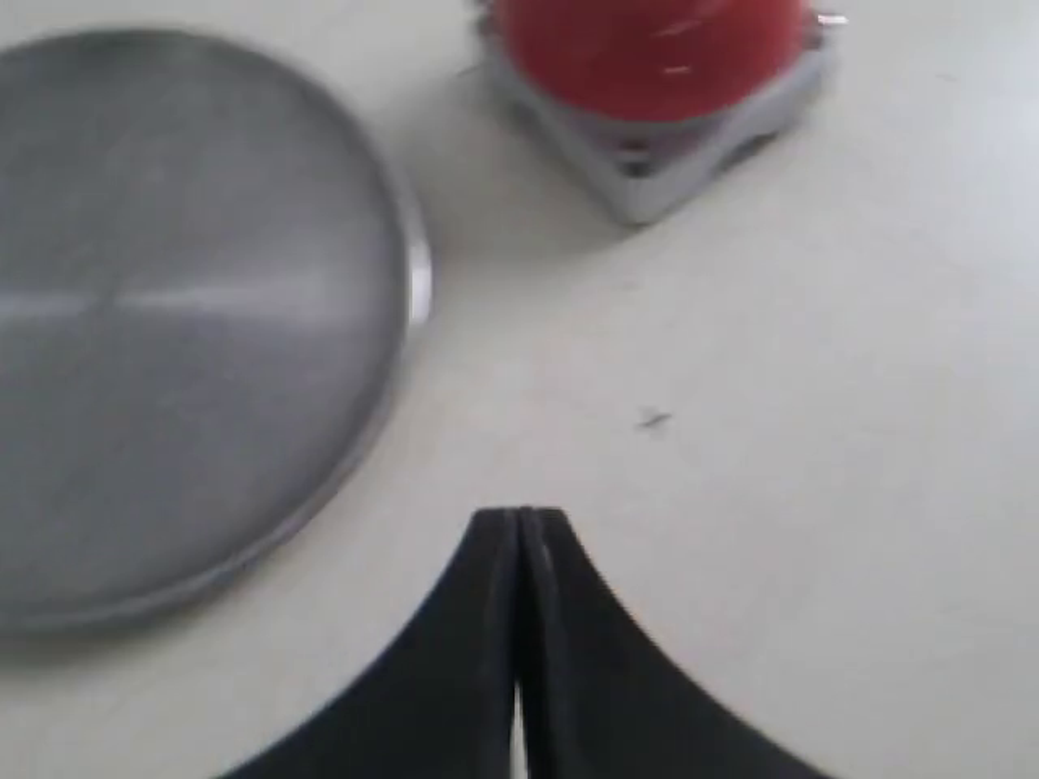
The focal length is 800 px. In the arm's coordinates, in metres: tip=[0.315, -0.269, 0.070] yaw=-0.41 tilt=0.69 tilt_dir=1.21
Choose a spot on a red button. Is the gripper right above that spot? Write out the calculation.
Red button: at (637, 60)
Where the gripper would land: (537, 591)
Error right in the picture ≈ 0.028 m
Error up in the picture ≈ 0.132 m
Picture right, in the arm's axes = (cos(yaw), sin(yaw)) = (cos(-0.41), sin(-0.41)) = (0.917, -0.399)
Picture up, in the arm's axes = (-sin(yaw), cos(yaw)) = (0.399, 0.917)
Move = error right · picture right + error up · picture up = 0.028 · (0.917, -0.399) + 0.132 · (0.399, 0.917) = (0.078, 0.110) m
Target = tip + move = (0.315, -0.269) + (0.078, 0.110) = (0.393, -0.159) m
Distance to move = √(0.078² + 0.110²) = 0.135 m
Lined up (within 0.02 m)? 0.135 ≥ 0.02, so no
